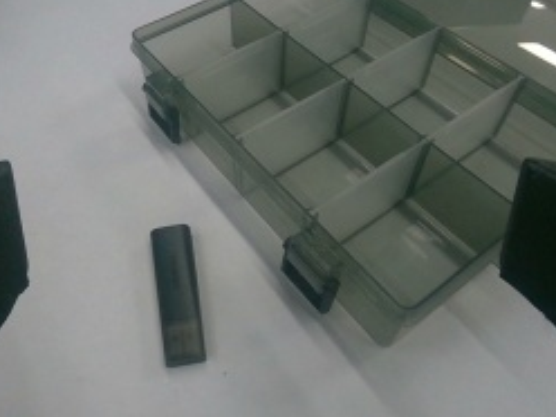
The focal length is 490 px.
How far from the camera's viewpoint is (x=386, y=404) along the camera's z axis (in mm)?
187

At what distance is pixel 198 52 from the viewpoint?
281 mm

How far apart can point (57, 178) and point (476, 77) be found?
222mm

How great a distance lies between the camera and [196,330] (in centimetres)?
19.3

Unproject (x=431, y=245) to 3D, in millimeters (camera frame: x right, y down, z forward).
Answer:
(67, 16, 226)

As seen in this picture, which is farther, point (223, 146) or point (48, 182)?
point (48, 182)

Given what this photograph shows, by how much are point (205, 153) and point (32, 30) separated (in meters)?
0.18

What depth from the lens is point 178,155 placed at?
253 millimetres

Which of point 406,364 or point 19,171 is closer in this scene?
point 406,364

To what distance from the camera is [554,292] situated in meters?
0.08

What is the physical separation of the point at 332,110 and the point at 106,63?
0.502 feet

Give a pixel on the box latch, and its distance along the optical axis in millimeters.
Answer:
(310, 272), 190 millimeters

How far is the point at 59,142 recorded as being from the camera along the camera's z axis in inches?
10.10

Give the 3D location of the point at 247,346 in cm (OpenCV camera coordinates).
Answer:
(-1.3, 5.5, 19.7)

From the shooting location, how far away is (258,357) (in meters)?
0.20

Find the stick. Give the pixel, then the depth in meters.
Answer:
(180, 294), 0.199 meters

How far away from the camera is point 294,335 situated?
201mm

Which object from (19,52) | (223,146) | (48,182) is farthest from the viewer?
(19,52)

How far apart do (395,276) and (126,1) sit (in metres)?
0.27
